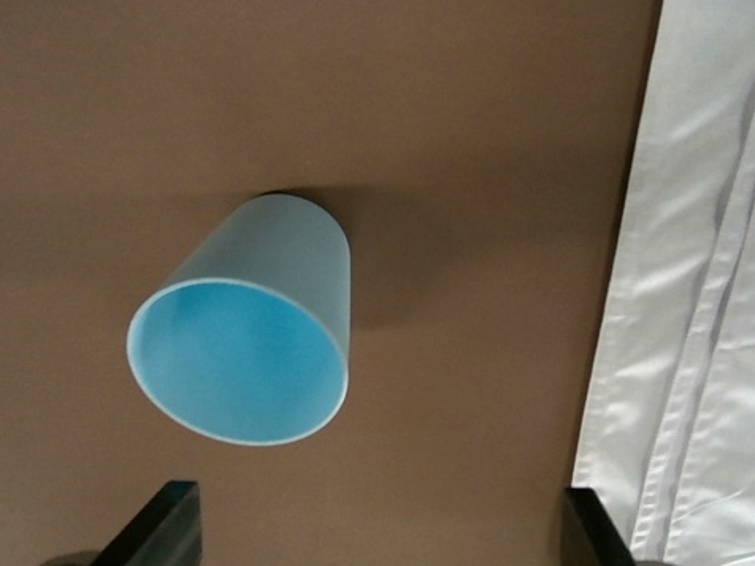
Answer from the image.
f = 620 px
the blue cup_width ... 9 centimetres
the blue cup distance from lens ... 26 centimetres
